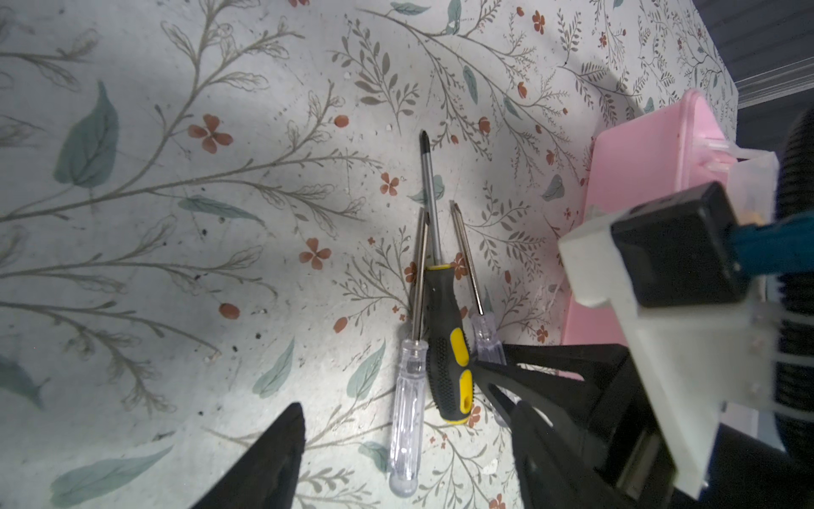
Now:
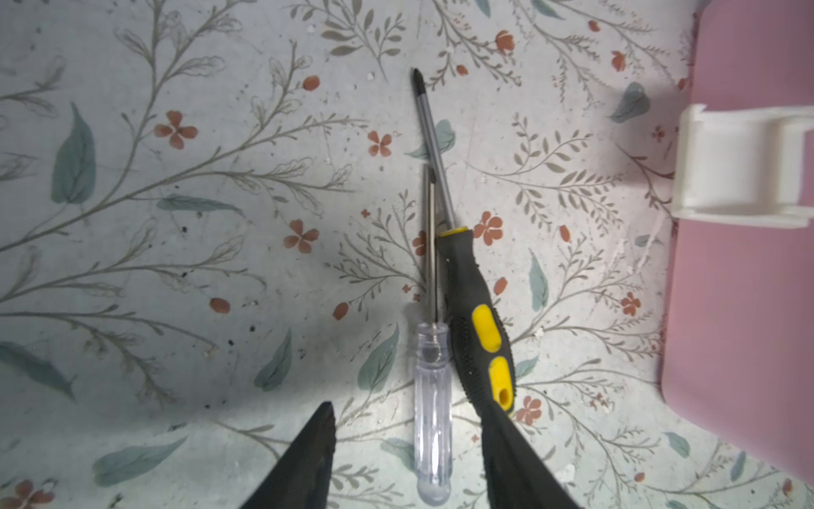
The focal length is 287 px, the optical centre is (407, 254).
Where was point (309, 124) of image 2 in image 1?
[335, 156]
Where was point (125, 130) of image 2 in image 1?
[157, 122]
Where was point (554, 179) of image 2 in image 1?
[505, 234]
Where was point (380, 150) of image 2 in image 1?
[388, 190]
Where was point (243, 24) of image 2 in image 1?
[289, 54]
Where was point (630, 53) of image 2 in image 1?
[556, 154]
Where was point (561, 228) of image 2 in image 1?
[506, 272]
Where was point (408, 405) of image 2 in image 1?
[386, 411]
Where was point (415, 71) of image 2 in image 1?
[423, 133]
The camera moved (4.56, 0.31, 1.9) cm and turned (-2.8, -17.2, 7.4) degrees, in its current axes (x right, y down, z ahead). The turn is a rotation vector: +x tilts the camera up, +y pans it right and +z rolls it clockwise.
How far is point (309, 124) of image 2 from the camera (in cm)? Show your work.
Same point in image 1: (335, 156)
Lens distortion: small, but non-square pixels can throw off triangulation
Estimated depth: about 12.9 cm
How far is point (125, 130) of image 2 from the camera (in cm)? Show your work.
Same point in image 1: (157, 122)
Lens distortion: small, but non-square pixels can throw off triangulation
Estimated depth: about 11.2 cm
